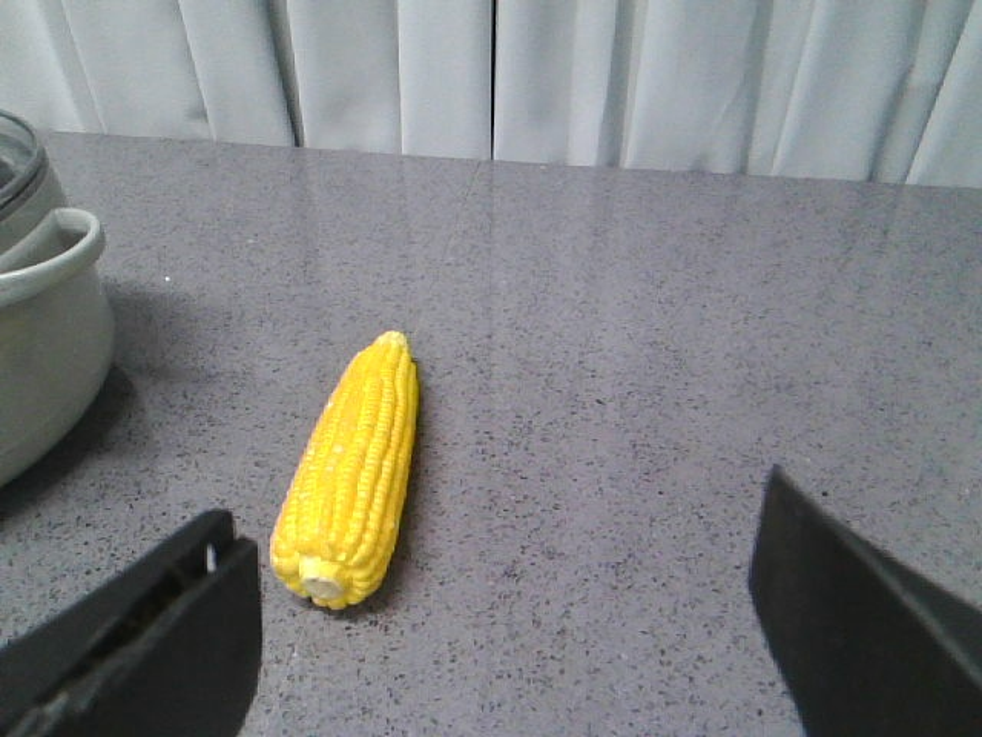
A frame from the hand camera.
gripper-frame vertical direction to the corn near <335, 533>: down
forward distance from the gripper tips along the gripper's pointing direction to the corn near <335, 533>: 0.161 m
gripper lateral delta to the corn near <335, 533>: left by 0.065 m
